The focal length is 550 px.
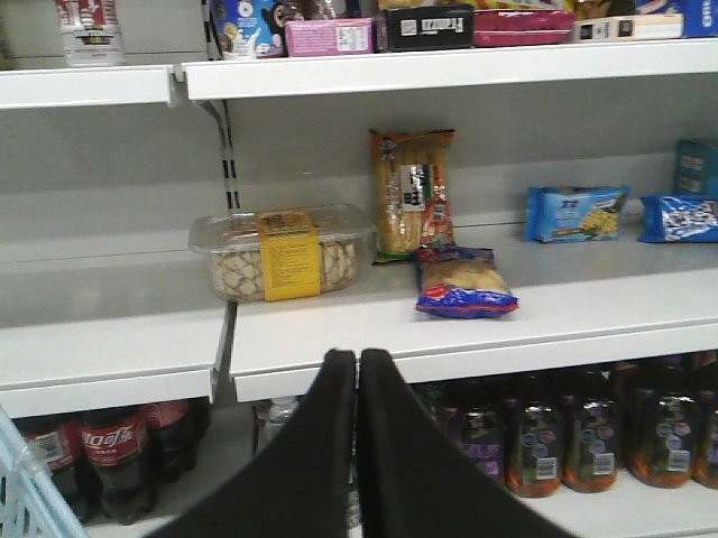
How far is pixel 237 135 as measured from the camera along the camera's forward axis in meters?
0.846

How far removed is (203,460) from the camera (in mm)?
846

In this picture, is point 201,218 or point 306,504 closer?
point 306,504

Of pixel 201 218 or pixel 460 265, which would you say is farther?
pixel 201 218

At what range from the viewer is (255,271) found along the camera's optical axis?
2.312 ft

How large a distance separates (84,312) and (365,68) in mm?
498

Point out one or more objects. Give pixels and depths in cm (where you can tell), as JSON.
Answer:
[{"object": "blue chip bag", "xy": [462, 283], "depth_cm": 66.7}, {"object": "clear snack tub", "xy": [281, 257]}]

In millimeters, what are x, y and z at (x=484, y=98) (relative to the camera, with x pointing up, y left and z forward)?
(244, -196, 879)

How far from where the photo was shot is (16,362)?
23.95 inches

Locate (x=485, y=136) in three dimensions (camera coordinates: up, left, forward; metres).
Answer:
(0.188, -0.203, 0.900)

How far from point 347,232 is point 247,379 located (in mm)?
235

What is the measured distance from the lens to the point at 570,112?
0.907 meters

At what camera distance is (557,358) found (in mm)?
609

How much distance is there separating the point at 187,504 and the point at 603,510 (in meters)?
0.556

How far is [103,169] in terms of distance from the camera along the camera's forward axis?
84.1 centimetres

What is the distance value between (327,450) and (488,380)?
76.7 centimetres

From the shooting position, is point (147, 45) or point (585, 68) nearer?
point (585, 68)

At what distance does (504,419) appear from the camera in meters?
0.758
